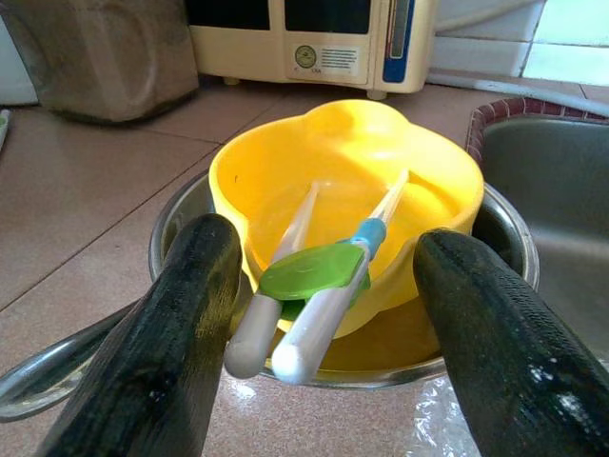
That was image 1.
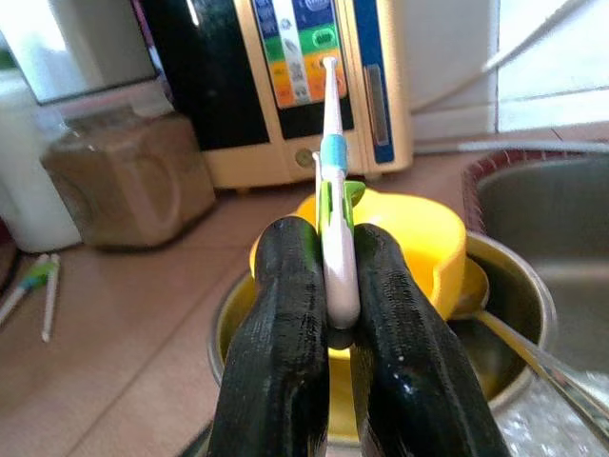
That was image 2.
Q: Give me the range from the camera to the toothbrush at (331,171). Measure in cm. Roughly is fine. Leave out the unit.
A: 10
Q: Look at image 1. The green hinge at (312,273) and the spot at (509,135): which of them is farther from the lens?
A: spot at (509,135)
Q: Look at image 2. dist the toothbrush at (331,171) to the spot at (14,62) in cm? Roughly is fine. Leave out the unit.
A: 38
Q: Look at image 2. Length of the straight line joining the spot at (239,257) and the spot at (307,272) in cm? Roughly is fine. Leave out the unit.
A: 26
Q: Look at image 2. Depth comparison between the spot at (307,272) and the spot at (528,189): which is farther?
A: spot at (528,189)
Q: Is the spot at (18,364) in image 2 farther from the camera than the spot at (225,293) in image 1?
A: Yes
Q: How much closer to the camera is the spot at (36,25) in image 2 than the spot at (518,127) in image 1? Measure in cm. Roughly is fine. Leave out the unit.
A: 6
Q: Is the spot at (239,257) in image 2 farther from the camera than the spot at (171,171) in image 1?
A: Yes
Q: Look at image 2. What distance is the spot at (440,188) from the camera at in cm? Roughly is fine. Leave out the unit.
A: 37
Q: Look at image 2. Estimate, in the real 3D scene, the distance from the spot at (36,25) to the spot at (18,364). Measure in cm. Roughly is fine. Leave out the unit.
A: 26
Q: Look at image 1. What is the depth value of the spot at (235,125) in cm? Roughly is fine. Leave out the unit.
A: 34
